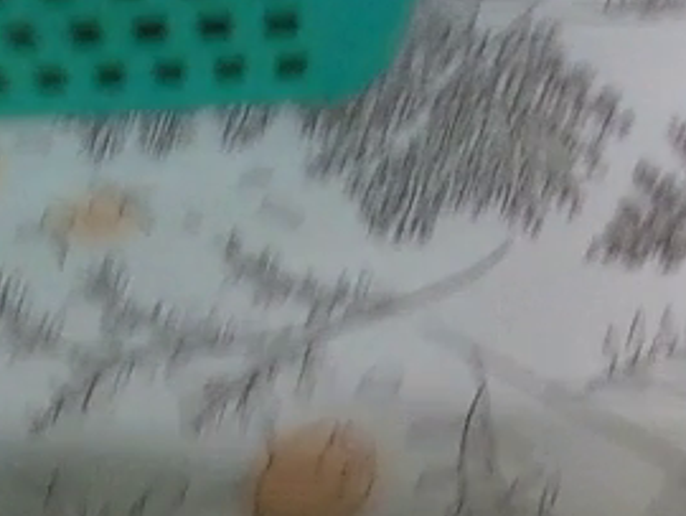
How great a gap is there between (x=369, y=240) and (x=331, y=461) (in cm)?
4.2

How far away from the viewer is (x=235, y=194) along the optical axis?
0.186 meters

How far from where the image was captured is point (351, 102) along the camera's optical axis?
196 mm

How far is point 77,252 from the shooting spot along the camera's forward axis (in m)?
0.182

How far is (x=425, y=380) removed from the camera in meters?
0.164

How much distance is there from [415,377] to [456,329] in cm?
1.1

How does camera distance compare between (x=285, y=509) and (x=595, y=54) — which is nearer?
(x=285, y=509)

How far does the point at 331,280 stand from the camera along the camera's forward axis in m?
0.175

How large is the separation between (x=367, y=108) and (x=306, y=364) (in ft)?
0.182

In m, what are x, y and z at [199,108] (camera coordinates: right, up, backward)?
(-0.027, 0.027, -0.187)

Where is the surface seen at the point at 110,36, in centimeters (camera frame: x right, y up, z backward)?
(-3.7, 3.5, -16.4)

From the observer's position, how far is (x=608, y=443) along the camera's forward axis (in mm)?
156

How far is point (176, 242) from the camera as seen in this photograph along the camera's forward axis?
0.596 ft

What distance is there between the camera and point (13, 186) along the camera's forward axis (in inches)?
7.53

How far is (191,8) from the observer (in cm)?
15.7

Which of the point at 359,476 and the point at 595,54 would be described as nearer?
the point at 359,476

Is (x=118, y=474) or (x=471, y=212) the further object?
(x=471, y=212)

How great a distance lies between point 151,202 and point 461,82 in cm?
6.4

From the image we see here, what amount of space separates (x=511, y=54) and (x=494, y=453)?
83mm

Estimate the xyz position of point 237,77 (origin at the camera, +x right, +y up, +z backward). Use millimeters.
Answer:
(-18, 31, -177)

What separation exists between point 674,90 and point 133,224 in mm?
105
